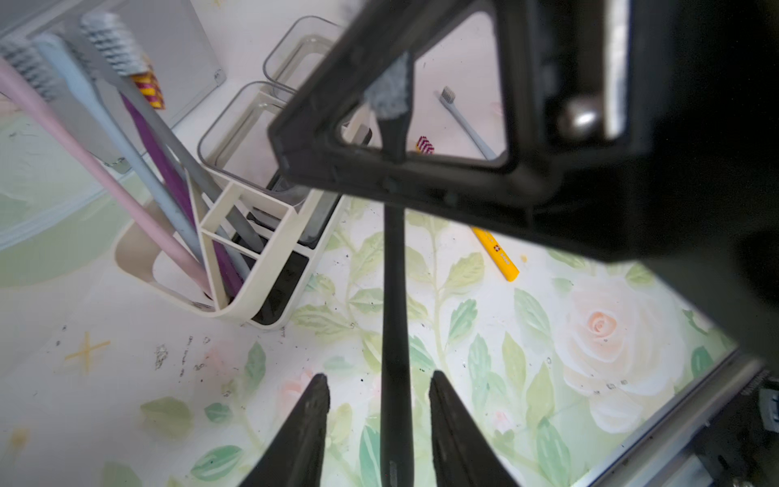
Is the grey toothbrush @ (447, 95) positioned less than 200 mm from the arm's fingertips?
No.
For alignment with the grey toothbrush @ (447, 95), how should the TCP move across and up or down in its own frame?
88 mm to the right; 80 mm up.
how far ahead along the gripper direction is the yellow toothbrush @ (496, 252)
About 188 mm.
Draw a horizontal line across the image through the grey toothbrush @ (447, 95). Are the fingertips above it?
No.
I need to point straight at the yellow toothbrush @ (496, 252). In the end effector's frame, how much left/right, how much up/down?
122 mm to the right; 57 mm down.
